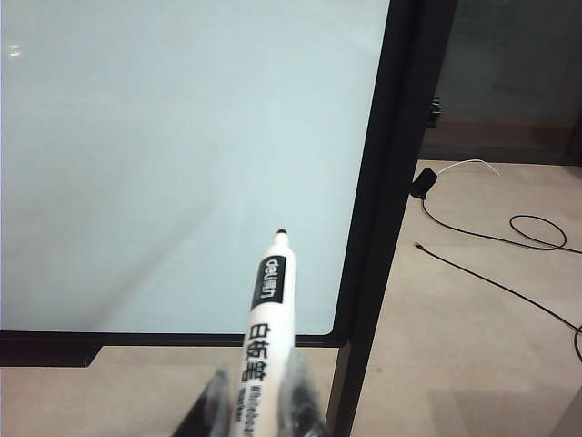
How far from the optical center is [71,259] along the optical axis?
13.23 inches

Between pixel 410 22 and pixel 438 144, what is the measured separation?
2.32 meters

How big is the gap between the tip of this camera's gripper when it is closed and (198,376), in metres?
1.16

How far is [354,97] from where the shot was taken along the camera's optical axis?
0.28 meters

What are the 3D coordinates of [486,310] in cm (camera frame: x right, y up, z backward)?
(64.2, -31.5, -139.8)

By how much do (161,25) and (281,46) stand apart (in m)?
0.07

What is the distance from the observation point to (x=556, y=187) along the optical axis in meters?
2.28

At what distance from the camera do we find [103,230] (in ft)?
1.06

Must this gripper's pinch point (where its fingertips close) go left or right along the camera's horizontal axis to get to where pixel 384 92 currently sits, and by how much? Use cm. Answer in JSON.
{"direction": "right", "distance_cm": 6.6}

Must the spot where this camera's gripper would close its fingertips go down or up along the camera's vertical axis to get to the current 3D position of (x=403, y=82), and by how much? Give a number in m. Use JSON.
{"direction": "up", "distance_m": 0.122}

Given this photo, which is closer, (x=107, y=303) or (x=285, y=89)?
(x=285, y=89)

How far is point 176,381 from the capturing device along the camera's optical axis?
1137 mm

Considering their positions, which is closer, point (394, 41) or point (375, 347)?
point (394, 41)

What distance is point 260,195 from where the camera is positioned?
314mm

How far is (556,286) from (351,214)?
1544 millimetres

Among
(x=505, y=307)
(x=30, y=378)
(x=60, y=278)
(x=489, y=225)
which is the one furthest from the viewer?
(x=489, y=225)

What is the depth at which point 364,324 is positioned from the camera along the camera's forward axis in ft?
1.22

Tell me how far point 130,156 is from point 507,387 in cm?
120.9

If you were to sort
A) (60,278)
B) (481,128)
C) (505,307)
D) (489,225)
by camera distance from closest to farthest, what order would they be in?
(60,278), (505,307), (489,225), (481,128)

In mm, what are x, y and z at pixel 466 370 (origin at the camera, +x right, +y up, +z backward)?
(483, -434, -1175)

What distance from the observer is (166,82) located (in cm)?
26.8

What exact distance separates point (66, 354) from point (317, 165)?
288 millimetres

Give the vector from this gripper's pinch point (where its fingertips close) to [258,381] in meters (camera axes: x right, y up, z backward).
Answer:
(0.001, 0.002, 0.007)

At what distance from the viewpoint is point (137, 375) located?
45.17 inches

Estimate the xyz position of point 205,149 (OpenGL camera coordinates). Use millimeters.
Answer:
(-65, 48, -293)

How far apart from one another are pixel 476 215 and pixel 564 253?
1.259 ft

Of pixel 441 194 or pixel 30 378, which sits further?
pixel 441 194
